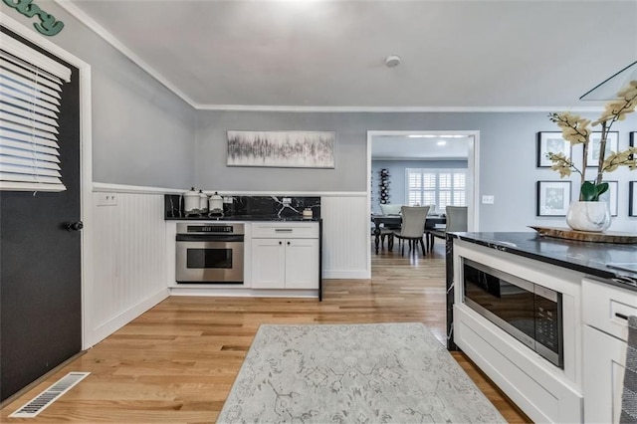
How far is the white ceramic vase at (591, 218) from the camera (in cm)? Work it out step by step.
Edge pixels: (566, 216), (611, 216)
Real size ≈ 24.2 cm
Size in the image = 611 - 566 = 45 px
Focal length ≈ 270 px
Depth = focal length · real size / size in the image = 270 · 24.2 / 45 = 145.2 cm
